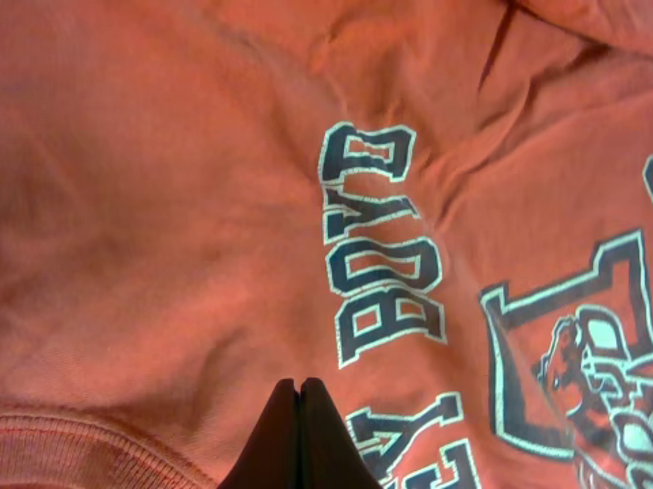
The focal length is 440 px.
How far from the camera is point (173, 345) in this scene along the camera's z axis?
0.14 metres

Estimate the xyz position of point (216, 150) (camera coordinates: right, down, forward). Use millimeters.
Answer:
(-37, -32, 148)

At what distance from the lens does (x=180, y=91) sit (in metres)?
0.14

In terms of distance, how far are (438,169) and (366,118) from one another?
0.112 feet

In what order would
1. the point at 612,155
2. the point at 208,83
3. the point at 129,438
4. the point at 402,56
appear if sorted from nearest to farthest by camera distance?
the point at 129,438, the point at 208,83, the point at 402,56, the point at 612,155

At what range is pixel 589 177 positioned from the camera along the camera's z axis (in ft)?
0.64

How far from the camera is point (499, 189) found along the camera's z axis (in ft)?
0.60

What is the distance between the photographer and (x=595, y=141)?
198mm

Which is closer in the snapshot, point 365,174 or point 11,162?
point 11,162

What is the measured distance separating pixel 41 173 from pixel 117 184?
0.073 feet

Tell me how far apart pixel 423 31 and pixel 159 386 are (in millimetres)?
161

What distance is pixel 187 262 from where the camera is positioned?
0.462ft

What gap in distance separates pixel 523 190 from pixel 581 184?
0.03m

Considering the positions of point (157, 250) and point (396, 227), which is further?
point (396, 227)

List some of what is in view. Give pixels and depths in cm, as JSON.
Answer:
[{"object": "ribbed neckband", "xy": [31, 438], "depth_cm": 12.0}]

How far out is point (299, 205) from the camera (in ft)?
0.51

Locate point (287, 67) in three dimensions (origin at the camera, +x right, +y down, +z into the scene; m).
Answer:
(-0.014, -0.063, 0.157)

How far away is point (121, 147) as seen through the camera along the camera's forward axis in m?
0.14
